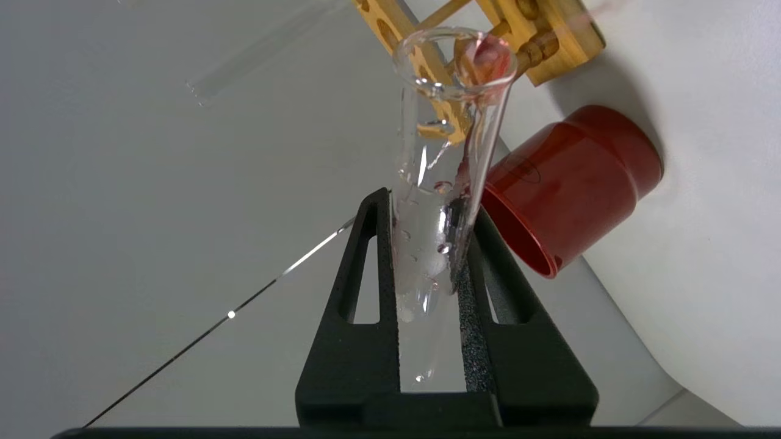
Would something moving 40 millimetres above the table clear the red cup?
no
